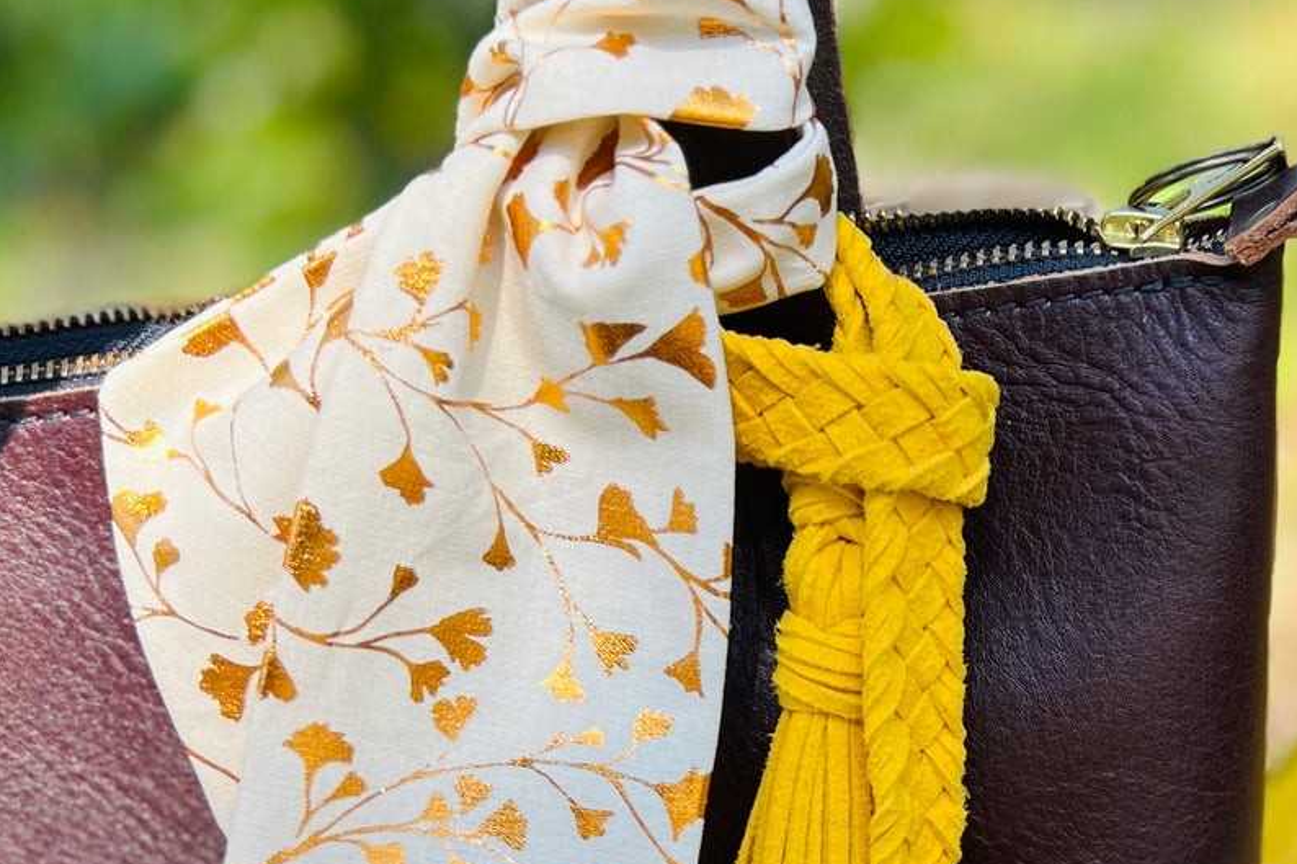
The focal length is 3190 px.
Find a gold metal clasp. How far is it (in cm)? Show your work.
Location: (1190, 200)
Opposite edges: (1109, 244), (1281, 147)
Span in pixels = √((1281 − 1109)² + (244 − 147)²) = 197 px
Physical span ≈ 3.6 cm
Depth = focal length × physical span ÷ span in pixels = 3190 × 3.6 ÷ 197 = 58.3 cm
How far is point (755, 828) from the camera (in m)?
0.562
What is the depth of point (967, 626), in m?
0.570
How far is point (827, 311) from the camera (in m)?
0.564
